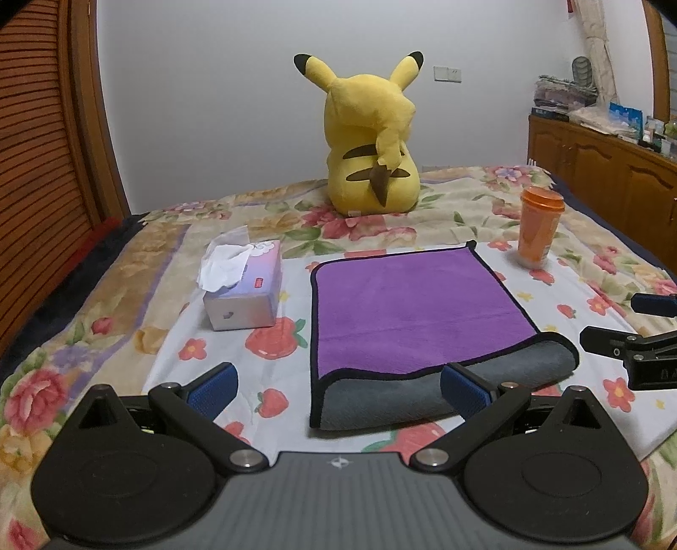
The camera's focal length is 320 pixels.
> Find the distance between the point at x=479, y=203 and the camera. Use a full sentence.
The point at x=479, y=203 lies at roughly 0.79 meters from the camera.
> is the point at x=424, y=48 closer than 0.6 meters to the camera
(yes/no)
No
> How far from the camera would you say the point at x=162, y=99 is? Use a full sentence.
From the look of it, the point at x=162, y=99 is 1.27 meters from the camera.
> Distance from camera to the point at x=210, y=150 minus distance to the point at x=430, y=503: what is it? Use a full sentence.
From the viewpoint, the point at x=210, y=150 is farther than the point at x=430, y=503 by approximately 1.46 meters.
> Tell me how far it is between the point at x=430, y=503 and the point at x=479, y=203. Use a full sentence.
The point at x=479, y=203 lies at a distance from the point at x=430, y=503 of about 0.87 meters.
